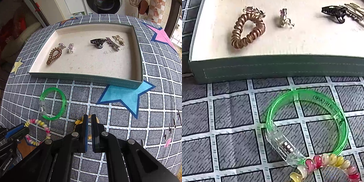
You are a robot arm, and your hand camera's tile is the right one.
Please give distance of the green-walled tray at (307, 72) from pixel (286, 124). Answer in millimetres. -> 65 mm.
Is the green-walled tray at (307, 72) in excess of 500 mm from the lens? -> No.
Which of pixel (274, 145) and pixel (280, 49) is at the greater distance from the camera? -> Pixel (280, 49).
